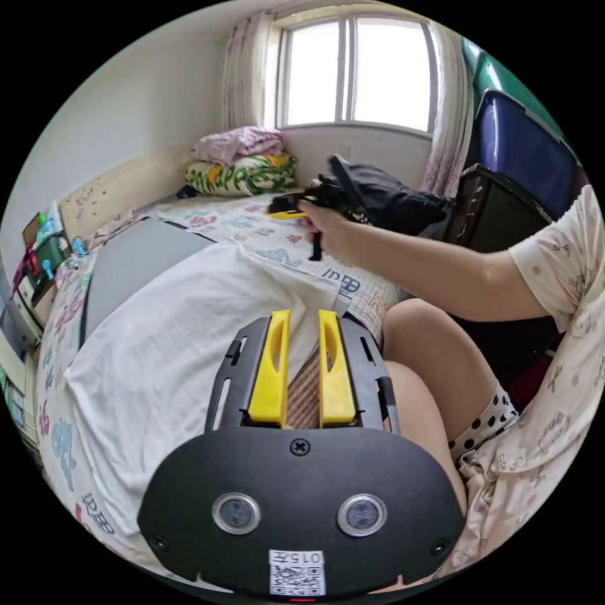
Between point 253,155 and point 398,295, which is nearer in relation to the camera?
point 398,295

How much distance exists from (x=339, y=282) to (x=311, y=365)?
0.273 metres

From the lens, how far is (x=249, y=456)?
4.3 centimetres

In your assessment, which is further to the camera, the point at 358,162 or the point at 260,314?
the point at 358,162

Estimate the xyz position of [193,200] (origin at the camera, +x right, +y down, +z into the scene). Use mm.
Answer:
(-1365, -1321, 1670)

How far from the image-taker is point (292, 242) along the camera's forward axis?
73.9cm

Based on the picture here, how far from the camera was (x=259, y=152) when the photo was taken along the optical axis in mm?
1431

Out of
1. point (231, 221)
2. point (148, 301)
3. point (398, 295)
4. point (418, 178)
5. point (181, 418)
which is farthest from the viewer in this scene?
point (418, 178)

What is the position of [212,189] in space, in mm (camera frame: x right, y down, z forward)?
(-1069, -1386, 1616)

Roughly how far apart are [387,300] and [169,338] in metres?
0.620

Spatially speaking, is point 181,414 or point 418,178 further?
point 418,178

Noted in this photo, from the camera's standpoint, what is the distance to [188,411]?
243 mm

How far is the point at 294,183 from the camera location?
1895 mm

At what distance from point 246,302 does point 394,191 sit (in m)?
0.732

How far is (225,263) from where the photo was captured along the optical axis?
1.697ft

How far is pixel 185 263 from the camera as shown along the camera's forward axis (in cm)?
52.5

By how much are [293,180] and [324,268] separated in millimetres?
1913

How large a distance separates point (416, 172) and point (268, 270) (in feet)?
5.546

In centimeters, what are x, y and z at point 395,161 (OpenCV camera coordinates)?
(84.9, -138.2, 117.6)

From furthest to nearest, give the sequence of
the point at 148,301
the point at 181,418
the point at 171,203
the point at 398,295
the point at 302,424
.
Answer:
1. the point at 171,203
2. the point at 398,295
3. the point at 148,301
4. the point at 302,424
5. the point at 181,418

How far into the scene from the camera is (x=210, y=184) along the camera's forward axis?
157.8 cm

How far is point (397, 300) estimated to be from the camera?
0.574m

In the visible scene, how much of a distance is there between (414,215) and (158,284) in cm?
95.1
